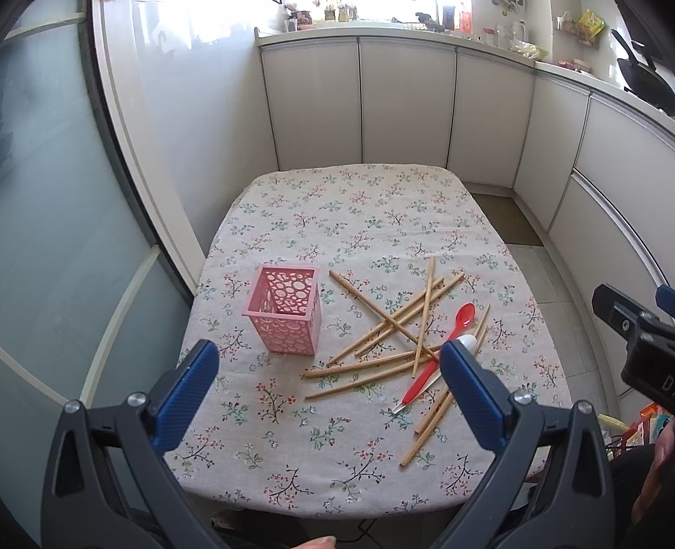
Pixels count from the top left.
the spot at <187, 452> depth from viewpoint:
23.6 centimetres
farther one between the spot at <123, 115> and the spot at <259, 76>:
the spot at <259, 76>
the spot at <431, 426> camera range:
26.2 centimetres
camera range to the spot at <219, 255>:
46.0 centimetres
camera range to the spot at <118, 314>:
23.5 centimetres
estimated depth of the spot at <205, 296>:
39.8 centimetres
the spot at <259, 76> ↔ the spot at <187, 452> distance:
115.3 centimetres
